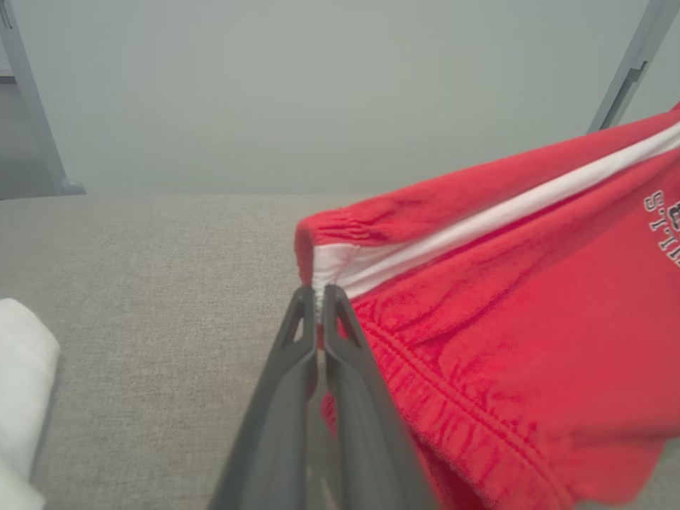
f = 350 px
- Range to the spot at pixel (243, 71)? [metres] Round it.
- about 0.52 m
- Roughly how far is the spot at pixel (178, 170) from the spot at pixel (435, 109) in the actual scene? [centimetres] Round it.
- about 45 cm
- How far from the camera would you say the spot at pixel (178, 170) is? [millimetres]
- about 593 mm
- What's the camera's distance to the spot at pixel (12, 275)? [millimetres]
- about 205 mm
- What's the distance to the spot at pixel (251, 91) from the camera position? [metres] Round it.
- about 0.54 m
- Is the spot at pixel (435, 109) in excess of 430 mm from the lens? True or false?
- true
